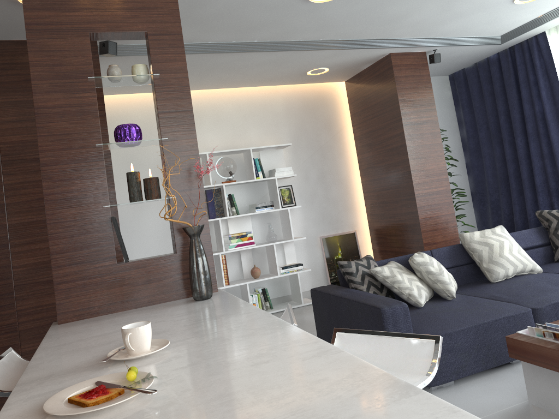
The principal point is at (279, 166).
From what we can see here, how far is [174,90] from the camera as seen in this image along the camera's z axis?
96.0 inches

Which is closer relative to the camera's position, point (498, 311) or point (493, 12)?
point (498, 311)

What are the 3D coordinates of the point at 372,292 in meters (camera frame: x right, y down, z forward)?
(0.64, 0.86, 3.30)

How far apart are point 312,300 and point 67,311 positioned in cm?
186

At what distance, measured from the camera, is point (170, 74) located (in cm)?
244

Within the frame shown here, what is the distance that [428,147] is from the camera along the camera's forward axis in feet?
16.7

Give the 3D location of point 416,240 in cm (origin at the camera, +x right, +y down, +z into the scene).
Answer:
(143, 77, 502)

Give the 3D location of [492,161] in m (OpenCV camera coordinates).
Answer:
(2.69, -0.07, 6.09)

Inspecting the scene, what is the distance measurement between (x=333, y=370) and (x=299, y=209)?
15.5 feet

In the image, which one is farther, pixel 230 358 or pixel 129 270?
pixel 129 270

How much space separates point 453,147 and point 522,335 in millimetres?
4450

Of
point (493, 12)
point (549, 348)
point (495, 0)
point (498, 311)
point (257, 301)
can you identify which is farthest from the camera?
point (257, 301)

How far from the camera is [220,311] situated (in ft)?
6.20

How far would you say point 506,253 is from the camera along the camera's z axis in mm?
3721

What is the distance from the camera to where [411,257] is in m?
3.44

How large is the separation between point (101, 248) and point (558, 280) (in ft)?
10.0

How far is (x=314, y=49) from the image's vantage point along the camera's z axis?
15.0 ft

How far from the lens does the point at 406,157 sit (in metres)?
5.03

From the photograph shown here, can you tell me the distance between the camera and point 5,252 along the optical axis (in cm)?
319

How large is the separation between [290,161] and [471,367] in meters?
3.45

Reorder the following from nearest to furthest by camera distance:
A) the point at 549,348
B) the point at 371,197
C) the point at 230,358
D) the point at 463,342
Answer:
the point at 230,358 → the point at 549,348 → the point at 463,342 → the point at 371,197

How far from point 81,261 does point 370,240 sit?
437cm

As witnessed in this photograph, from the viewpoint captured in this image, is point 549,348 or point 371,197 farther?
point 371,197
